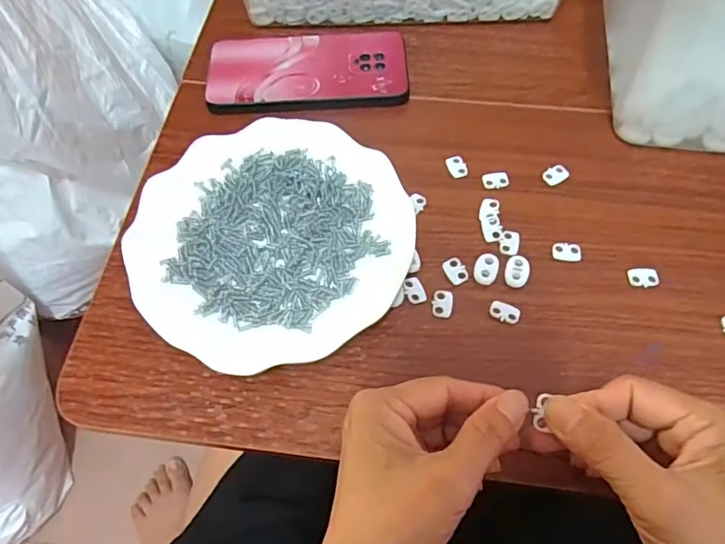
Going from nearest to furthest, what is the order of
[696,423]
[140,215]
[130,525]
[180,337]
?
[696,423], [180,337], [140,215], [130,525]

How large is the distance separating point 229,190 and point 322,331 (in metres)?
0.131

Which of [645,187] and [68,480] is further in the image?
[68,480]

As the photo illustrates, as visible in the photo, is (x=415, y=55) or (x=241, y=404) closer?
(x=241, y=404)

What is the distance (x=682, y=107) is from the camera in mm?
417

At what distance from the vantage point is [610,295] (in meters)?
0.352

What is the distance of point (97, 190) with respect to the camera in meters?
0.693

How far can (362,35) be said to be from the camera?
460 mm

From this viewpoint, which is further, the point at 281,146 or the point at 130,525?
the point at 130,525

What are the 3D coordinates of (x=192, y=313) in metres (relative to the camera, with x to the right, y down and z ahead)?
(-0.106, 0.026, 0.335)

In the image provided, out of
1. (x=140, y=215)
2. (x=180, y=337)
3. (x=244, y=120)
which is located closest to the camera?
(x=180, y=337)

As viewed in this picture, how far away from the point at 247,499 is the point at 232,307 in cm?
16.2

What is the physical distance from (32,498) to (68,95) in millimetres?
528

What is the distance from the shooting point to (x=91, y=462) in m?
0.783

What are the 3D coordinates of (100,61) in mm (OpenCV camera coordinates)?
(-317, -255, 649)

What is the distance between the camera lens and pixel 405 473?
0.773 feet

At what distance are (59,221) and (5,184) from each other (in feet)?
0.239

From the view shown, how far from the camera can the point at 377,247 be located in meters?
0.357

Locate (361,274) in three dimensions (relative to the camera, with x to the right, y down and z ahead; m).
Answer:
(-0.001, 0.002, 0.349)

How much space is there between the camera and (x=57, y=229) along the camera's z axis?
0.670 meters

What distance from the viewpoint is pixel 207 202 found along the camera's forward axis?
381mm

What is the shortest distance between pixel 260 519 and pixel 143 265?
205 mm

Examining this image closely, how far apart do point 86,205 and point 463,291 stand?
55.8 cm
